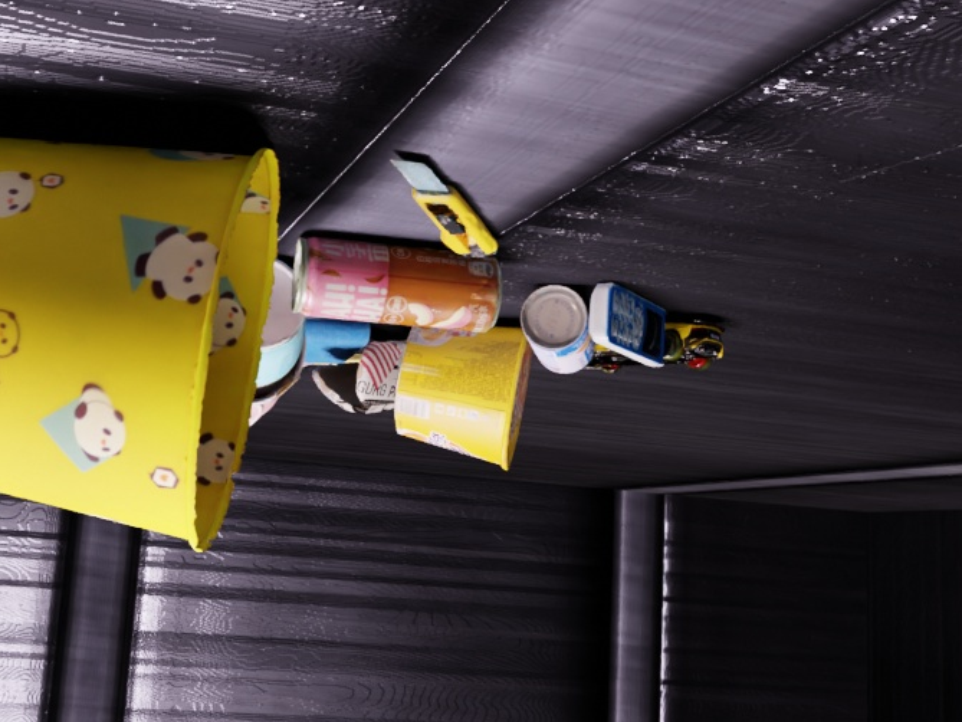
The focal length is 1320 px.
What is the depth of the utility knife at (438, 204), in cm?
83.6
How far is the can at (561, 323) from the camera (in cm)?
110.7
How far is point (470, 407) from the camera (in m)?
1.180
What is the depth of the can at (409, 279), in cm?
95.6
